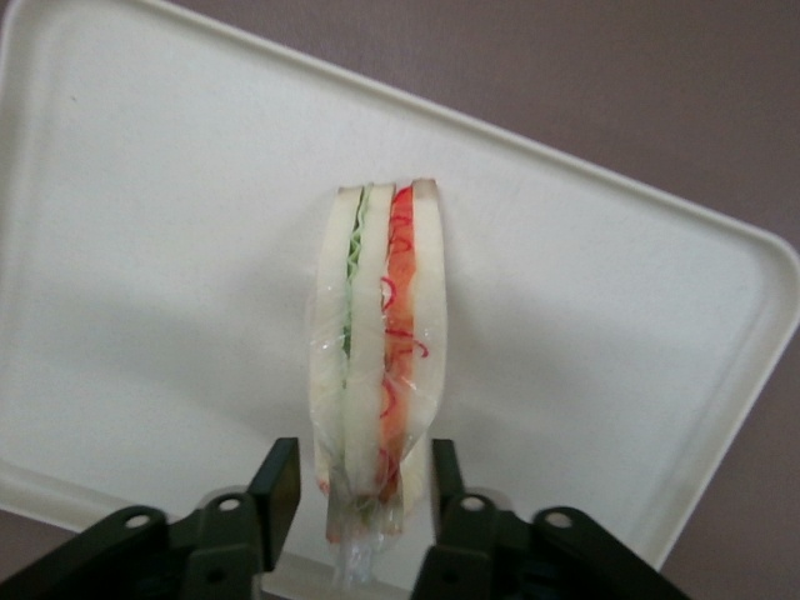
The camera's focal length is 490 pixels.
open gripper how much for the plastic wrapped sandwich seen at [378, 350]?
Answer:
1.8 inches.
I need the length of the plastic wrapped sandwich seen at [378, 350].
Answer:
5.8 inches.
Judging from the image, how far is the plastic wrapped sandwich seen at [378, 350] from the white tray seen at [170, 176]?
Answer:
5.6 inches.
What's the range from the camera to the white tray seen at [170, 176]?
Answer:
9.0 inches.
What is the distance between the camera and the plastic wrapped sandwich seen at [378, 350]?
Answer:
6.4 inches.
